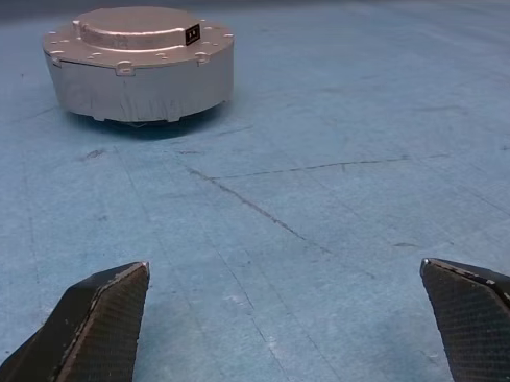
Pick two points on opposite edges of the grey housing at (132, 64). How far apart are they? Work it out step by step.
Real size ~ 8.5 cm
Opposite edges: (48, 64), (233, 64)
Size in the image = 233 - 48 = 185 px
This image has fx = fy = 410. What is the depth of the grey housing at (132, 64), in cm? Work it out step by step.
Depth = focal length * real size / size in the image = 410 * 8.5 / 185 = 18.8 cm
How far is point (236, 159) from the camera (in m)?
0.184
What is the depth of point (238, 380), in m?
0.101
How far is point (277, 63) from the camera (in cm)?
29.4
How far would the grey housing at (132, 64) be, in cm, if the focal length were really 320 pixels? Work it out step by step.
Depth = focal length * real size / size in the image = 320 * 8.5 / 185 = 14.7 cm
